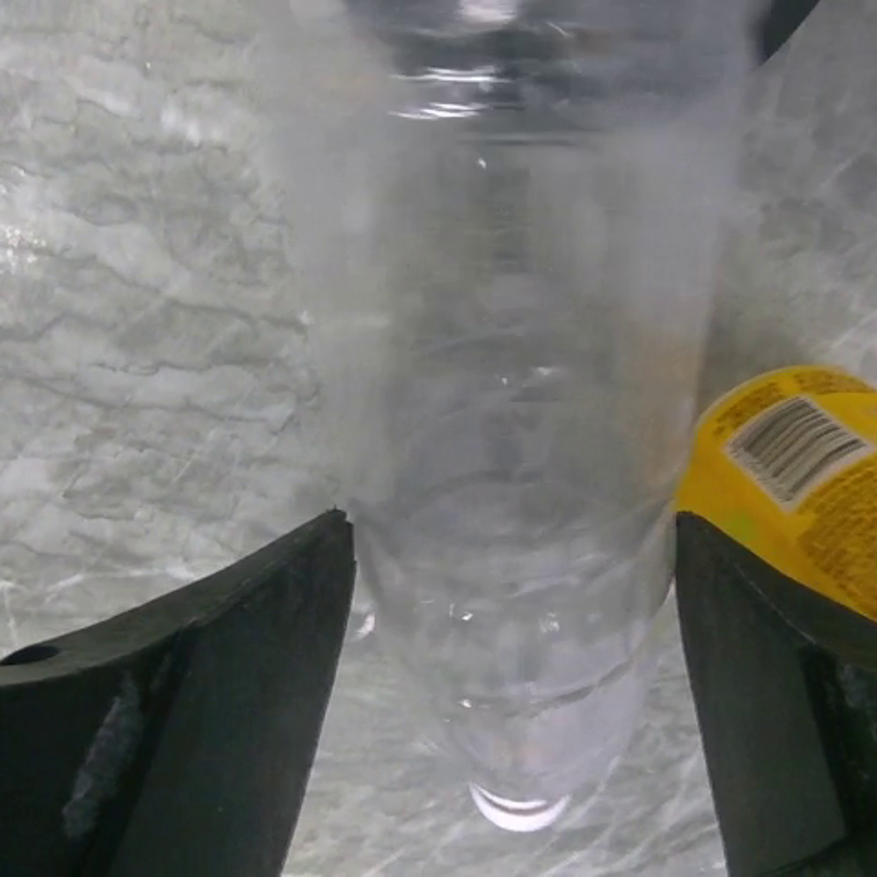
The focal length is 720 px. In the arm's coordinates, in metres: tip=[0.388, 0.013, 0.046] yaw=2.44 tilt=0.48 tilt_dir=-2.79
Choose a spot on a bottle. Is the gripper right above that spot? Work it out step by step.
Bottle: at (528, 154)
Going straight down, the gripper lands at: (483, 452)
Gap right in the picture ≈ 0.012 m
Gap up in the picture ≈ 0.069 m
Picture right, in the arm's axes = (cos(yaw), sin(yaw)) = (cos(2.44), sin(2.44)) = (-0.764, 0.645)
Picture up, in the arm's axes = (-sin(yaw), cos(yaw)) = (-0.645, -0.764)
Move = gap right × picture right + gap up × picture up = 0.012 × (-0.764, 0.645) + 0.069 × (-0.645, -0.764) = (-0.054, -0.045) m
New position = tip + move = (0.388, 0.013) + (-0.054, -0.045) = (0.334, -0.032) m
Length of the move = √((-0.054)² + (-0.045)²) = 0.070 m
Lined up (within 0.02 m)? 0.070 ≥ 0.02, so no
